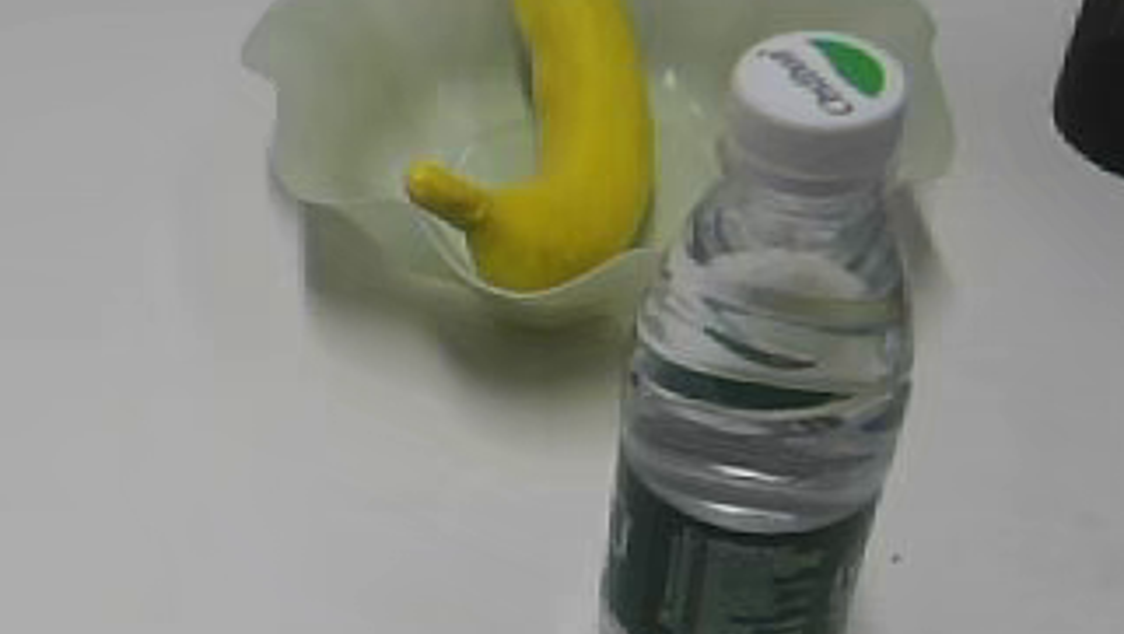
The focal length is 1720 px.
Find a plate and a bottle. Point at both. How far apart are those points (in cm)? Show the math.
Plate: at (362, 43), depth ≈ 57.1 cm
Bottle: at (747, 429), depth ≈ 34.1 cm
Gap across the image ≈ 15.5 cm
Depth gap = 57.1 − 34.1 = 23.0 cm
Total distance = √(gap across the image² + depth gap²) = √(15.5² + 23.0²) = 27.7 cm
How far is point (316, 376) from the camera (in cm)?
51.2
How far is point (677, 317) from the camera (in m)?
0.338
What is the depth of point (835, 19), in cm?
55.1
